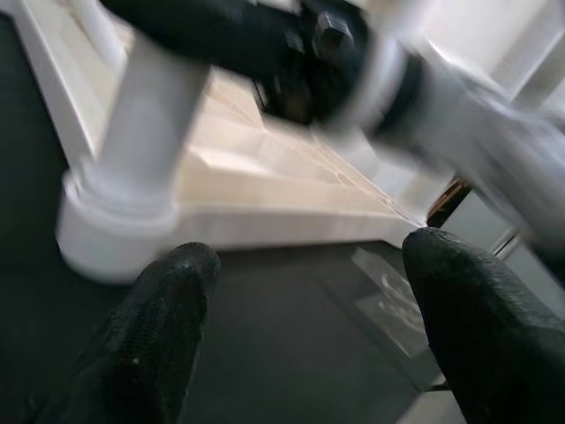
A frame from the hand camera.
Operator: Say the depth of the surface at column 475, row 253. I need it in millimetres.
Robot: 76mm
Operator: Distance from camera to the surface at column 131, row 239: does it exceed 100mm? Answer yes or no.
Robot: Yes
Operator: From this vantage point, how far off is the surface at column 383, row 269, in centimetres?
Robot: 46.4cm
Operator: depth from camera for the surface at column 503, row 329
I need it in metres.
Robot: 0.061m
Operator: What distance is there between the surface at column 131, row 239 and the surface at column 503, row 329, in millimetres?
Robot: 201mm
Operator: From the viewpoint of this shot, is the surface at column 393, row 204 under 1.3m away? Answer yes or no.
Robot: Yes
